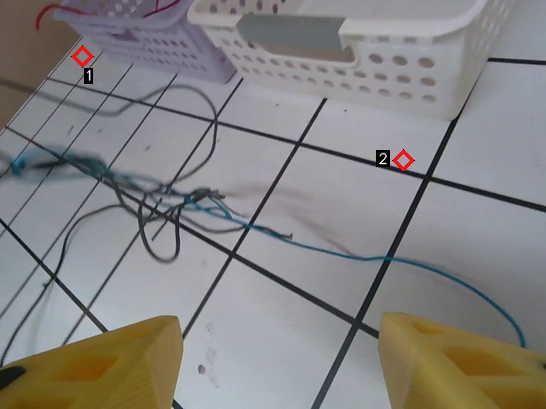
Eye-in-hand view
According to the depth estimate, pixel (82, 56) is 521 mm from the camera.
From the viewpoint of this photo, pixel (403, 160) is 223 mm away.
